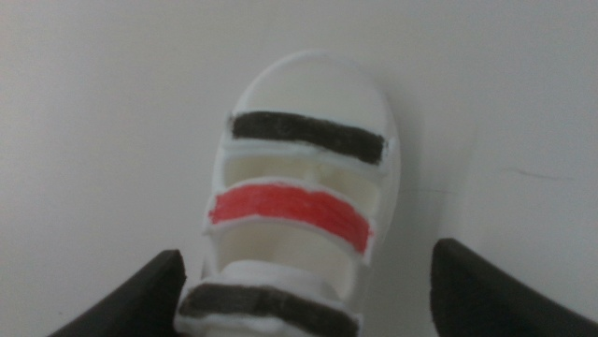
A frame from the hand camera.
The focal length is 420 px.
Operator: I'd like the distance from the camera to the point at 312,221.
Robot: Roughly 9.6 cm.
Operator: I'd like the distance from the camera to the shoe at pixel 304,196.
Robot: Roughly 9.8 cm.
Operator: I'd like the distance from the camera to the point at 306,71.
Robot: Roughly 11.6 cm.
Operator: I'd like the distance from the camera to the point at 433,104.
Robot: Roughly 14.0 cm.
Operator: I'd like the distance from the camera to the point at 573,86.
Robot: Roughly 13.9 cm.
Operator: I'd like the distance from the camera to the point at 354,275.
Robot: Roughly 9.6 cm.
